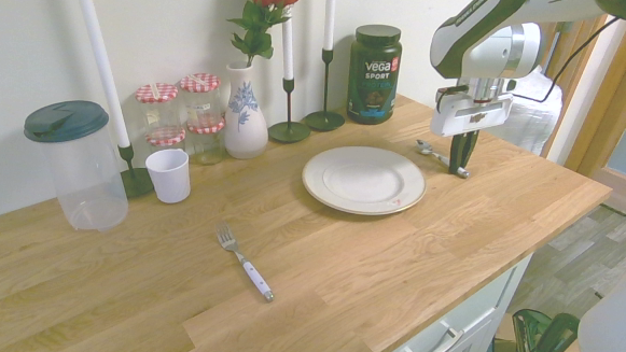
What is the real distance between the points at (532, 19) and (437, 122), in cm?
28.9
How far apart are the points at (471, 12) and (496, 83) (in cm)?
22.7
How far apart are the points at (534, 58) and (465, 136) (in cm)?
21.9
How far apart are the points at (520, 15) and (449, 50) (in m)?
0.137
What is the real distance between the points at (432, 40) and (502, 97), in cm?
23.5
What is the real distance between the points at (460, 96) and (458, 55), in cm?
16.8
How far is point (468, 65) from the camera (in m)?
0.703
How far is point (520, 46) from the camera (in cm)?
68.5
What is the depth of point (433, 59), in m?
0.730
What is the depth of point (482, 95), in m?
0.816
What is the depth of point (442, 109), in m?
0.822
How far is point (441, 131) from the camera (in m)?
0.835
